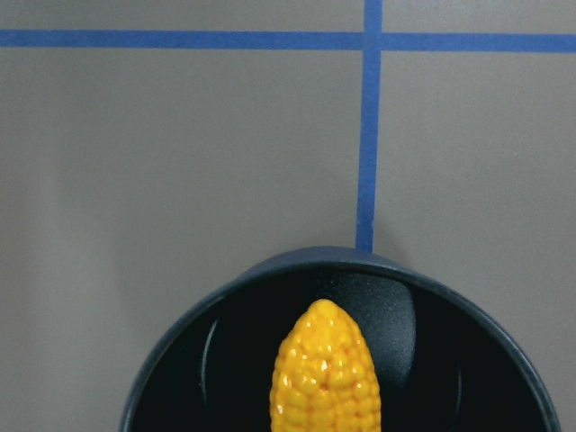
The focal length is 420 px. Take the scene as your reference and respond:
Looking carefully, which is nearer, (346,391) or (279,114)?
(346,391)

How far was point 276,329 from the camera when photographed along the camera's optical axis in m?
0.229

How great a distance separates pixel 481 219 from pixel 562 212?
0.045 m

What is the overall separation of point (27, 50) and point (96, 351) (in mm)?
179

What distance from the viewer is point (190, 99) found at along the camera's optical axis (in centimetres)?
23.5

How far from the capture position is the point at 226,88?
0.767 feet

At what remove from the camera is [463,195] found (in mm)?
232

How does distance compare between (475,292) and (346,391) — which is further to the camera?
(475,292)

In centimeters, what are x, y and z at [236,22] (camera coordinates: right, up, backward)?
(-2.8, 10.7, -23.1)

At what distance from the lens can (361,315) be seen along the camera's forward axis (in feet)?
0.731

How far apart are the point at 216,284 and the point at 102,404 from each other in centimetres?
10.2

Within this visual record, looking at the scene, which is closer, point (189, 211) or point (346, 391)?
point (346, 391)

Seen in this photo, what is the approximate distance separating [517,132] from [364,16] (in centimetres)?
10.5

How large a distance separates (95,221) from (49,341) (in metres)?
0.078

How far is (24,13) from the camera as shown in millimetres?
235

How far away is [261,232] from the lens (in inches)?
9.39

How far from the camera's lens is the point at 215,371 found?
9.16 inches

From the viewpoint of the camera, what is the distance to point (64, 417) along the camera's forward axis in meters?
0.251

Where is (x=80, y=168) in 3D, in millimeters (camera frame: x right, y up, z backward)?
(-119, 27, -240)

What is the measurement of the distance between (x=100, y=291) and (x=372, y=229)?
0.533 feet

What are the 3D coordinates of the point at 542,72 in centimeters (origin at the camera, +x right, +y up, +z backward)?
(13.9, 7.8, -22.5)
